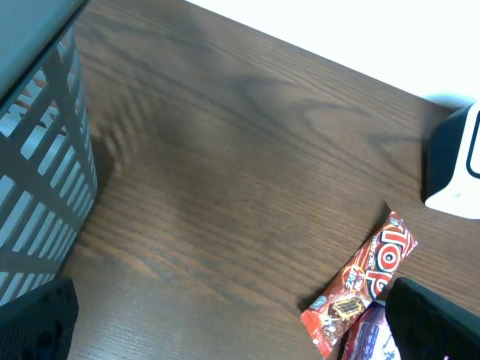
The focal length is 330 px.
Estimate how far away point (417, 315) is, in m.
0.080
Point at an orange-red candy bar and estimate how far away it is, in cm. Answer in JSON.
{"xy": [330, 316], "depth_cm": 32.6}
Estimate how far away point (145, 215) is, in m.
0.339
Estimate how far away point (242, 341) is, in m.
0.323
